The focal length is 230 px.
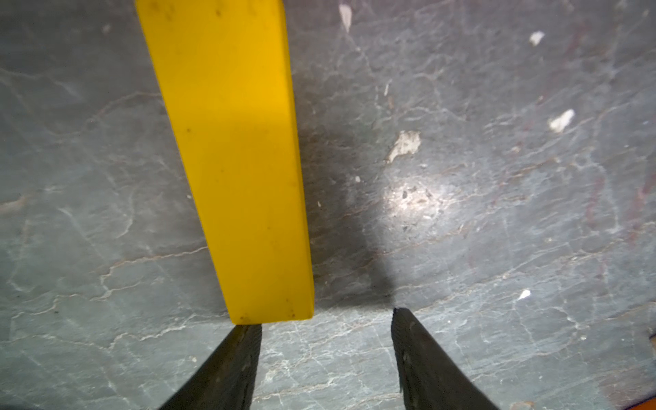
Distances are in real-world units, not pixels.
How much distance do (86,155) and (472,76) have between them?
12.1 cm

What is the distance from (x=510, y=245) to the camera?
0.093 m

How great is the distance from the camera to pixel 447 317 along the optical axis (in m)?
0.106

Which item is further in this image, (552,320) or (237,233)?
(552,320)

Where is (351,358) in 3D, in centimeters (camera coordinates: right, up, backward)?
(1.2, -7.5, -11.4)

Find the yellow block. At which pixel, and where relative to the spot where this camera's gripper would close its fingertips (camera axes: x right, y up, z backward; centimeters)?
[234, 159], offset (-2.4, 6.0, 3.5)

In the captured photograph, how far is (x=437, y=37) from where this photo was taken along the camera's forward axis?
0.065 meters

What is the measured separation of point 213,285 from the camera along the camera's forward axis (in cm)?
9.3

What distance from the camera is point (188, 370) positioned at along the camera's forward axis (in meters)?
0.112

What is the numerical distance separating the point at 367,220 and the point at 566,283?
0.097 meters

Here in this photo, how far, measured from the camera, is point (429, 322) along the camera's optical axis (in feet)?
0.351

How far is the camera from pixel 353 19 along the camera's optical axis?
0.062 m

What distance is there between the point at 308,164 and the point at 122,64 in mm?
57

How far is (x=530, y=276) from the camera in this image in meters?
0.100

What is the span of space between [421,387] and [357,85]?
0.296ft

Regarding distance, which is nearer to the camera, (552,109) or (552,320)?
(552,109)

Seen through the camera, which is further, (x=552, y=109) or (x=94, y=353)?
(x=94, y=353)

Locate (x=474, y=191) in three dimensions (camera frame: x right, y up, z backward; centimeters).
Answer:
(5.3, 0.2, -8.3)
